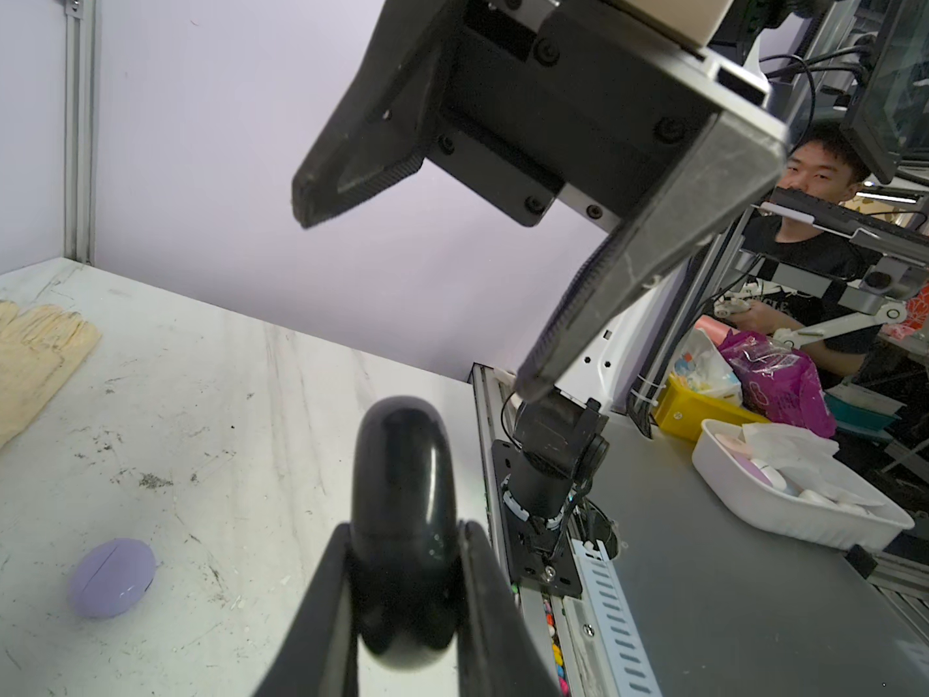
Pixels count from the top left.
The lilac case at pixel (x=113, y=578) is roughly 47 mm across.
